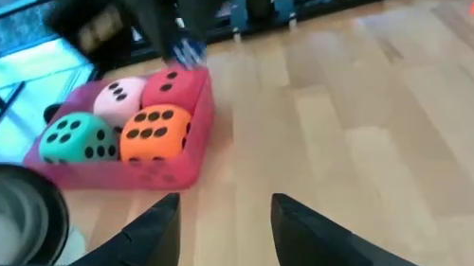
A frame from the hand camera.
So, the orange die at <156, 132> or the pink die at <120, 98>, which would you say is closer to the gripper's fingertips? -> The orange die.
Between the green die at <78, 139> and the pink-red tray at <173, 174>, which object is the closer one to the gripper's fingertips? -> The pink-red tray.
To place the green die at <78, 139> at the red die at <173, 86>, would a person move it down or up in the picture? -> Up.
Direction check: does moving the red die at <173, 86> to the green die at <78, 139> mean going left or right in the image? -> Left.
